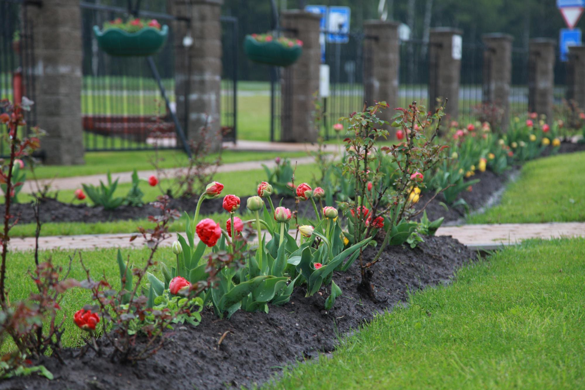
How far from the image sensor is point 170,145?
84.3ft

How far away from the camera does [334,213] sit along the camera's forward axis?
6617mm

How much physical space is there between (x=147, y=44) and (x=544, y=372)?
13.0 m

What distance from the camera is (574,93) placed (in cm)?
4178

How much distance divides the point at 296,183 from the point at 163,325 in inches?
391

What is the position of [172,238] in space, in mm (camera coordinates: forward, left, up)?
(10453, 1011, -369)

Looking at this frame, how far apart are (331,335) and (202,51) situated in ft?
60.4

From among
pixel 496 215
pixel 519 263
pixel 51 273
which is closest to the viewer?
pixel 51 273

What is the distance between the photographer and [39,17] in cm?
1984

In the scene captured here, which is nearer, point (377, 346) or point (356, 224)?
point (377, 346)

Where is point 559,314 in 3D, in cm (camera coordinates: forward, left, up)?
(636, -137, -61)

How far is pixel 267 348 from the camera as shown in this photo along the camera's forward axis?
5.75 m

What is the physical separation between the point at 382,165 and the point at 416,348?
6.64 m

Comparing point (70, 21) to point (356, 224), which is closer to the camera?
point (356, 224)

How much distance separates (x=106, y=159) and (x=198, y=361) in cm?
1886

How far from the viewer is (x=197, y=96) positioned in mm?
24359

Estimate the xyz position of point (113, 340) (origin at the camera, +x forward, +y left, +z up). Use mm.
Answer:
(4844, 700, -569)

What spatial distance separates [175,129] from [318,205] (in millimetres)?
13098

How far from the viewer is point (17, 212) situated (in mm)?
11977

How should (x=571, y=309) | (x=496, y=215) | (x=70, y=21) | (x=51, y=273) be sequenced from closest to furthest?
1. (x=51, y=273)
2. (x=571, y=309)
3. (x=496, y=215)
4. (x=70, y=21)

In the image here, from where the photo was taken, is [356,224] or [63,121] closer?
[356,224]

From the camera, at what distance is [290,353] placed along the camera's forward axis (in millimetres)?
5852

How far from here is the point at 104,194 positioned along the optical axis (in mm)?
12680
